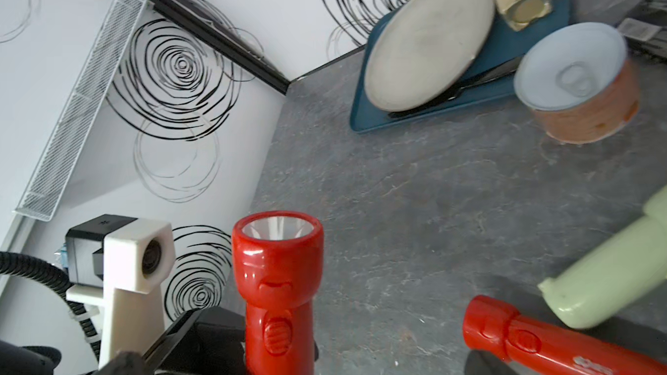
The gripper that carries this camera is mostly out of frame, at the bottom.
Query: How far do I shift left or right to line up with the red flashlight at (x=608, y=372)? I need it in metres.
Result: In the left-right direction, the red flashlight at (x=608, y=372) is displaced from the claw by 0.192 metres to the right.
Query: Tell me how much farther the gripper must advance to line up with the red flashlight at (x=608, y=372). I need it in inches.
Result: The forward offset of the red flashlight at (x=608, y=372) from the gripper's fingertips along the gripper's pointing direction is 3.0 inches.
